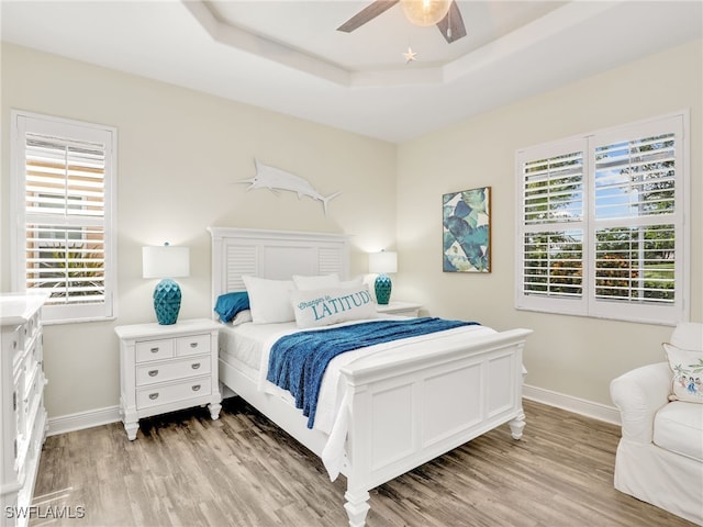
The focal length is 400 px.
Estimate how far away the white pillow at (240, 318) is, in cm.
342.2
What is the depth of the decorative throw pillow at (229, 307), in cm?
346.7
